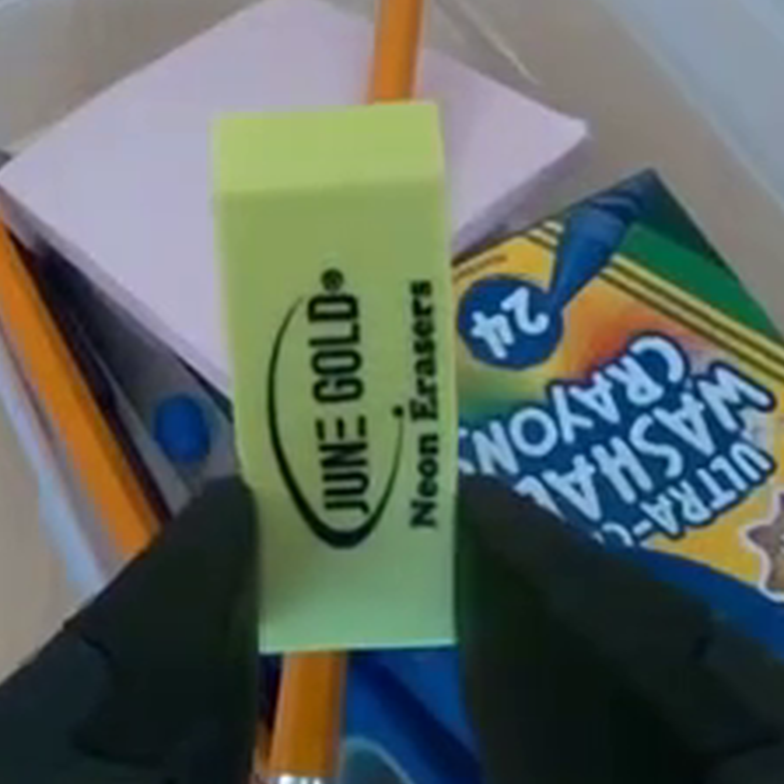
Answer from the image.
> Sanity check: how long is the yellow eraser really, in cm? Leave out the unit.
5.1
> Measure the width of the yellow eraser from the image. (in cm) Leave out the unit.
1.9
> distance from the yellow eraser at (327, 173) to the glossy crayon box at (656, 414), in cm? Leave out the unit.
9.0
